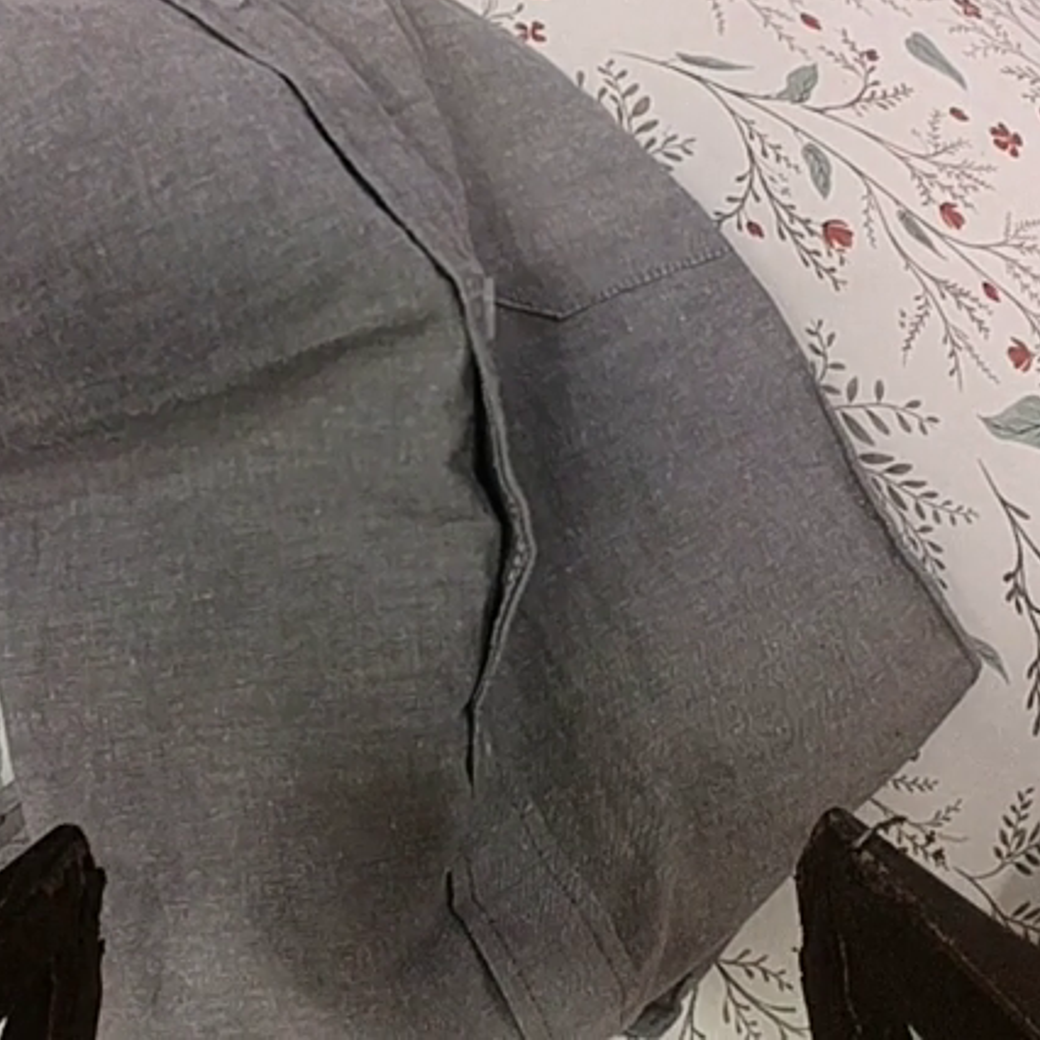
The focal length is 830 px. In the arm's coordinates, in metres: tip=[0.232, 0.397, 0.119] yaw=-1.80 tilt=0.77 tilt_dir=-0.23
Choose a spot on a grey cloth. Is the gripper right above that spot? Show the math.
Grey cloth: pixel (460, 611)
Going straight down, the gripper lands at: (451, 822)
Gap right in the image ≈ 0.003 m
Gap up in the image ≈ 0.040 m
Image right, in the arm's axes = (cos(yaw), sin(yaw)) = (cos(-1.80), sin(-1.80)) = (-0.227, -0.974)
Image up, in the arm's axes = (-sin(yaw), cos(yaw)) = (0.974, -0.227)
Move = gap right × image right + gap up × image up = 0.003 × (-0.227, -0.974) + 0.040 × (0.974, -0.227) = (0.038, -0.012) m
Target = tip + move = (0.232, 0.397) + (0.038, -0.012) = (0.270, 0.385) m
Length of the move = √(0.038² + (-0.012)²) = 0.040 m
Lined up (within 0.02 m)? 0.040 ≥ 0.02, so no
